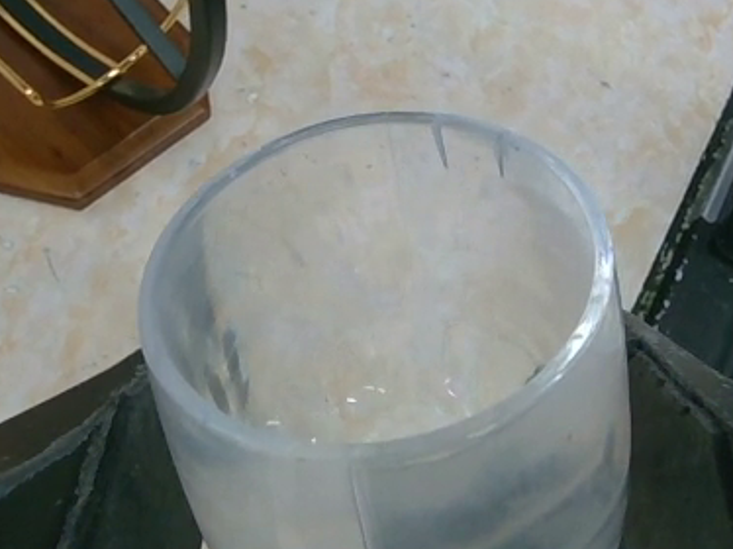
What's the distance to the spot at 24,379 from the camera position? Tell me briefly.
The spot at 24,379 sits 14.9 inches from the camera.
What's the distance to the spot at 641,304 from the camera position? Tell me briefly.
The spot at 641,304 sits 18.6 inches from the camera.
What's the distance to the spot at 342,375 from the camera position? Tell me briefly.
The spot at 342,375 sits 6.1 inches from the camera.
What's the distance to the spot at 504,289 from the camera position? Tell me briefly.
The spot at 504,289 sits 5.5 inches from the camera.
